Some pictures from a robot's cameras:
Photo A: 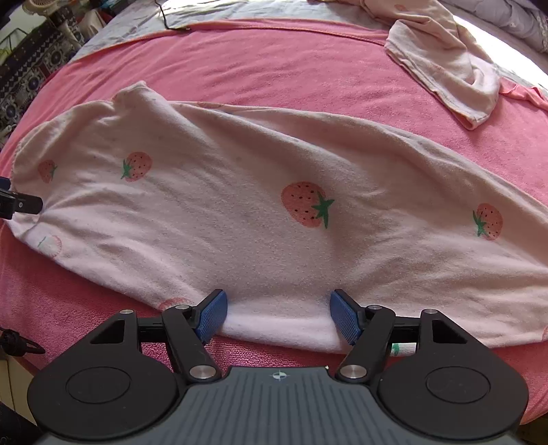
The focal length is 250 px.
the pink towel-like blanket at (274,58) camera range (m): 0.24
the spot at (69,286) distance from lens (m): 0.16
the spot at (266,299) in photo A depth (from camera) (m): 0.15
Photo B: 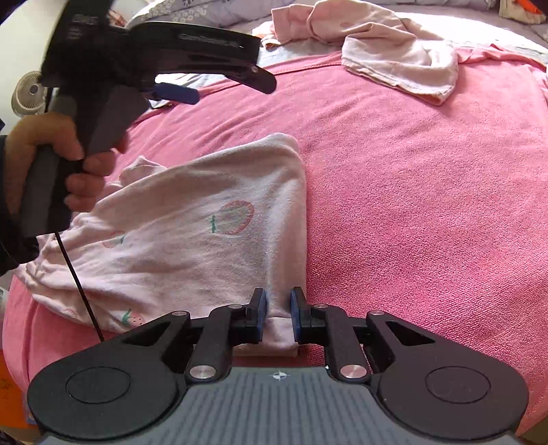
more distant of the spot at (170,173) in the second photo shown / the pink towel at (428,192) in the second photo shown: spot at (170,173) in the second photo shown
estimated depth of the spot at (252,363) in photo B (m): 0.13
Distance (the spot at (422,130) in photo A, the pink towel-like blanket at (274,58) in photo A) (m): 0.18
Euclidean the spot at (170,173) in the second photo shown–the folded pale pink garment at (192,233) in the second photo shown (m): 0.07
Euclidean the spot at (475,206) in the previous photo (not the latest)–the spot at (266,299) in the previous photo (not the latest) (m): 0.17
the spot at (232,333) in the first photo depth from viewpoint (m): 0.14
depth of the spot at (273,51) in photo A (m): 0.25
